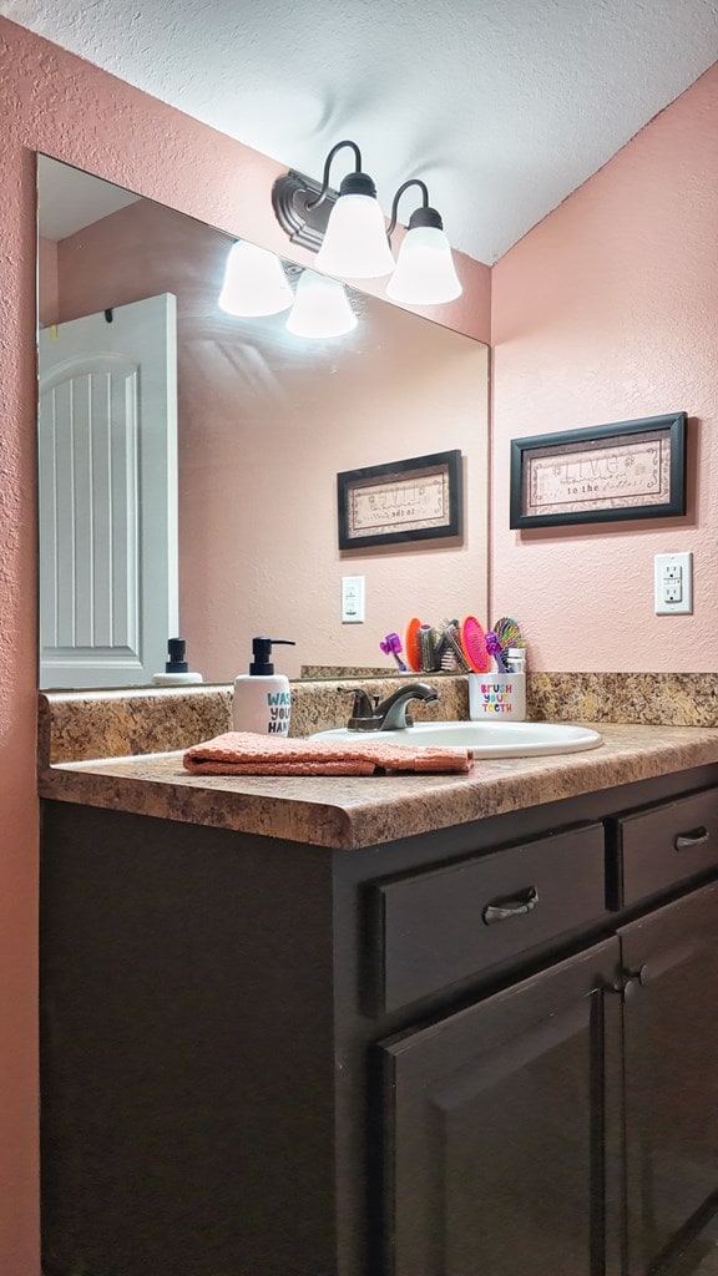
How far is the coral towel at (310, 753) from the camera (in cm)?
102.3
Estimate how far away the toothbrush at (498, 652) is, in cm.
185.5
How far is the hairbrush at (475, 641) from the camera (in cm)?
182.3
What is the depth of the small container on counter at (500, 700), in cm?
181.9
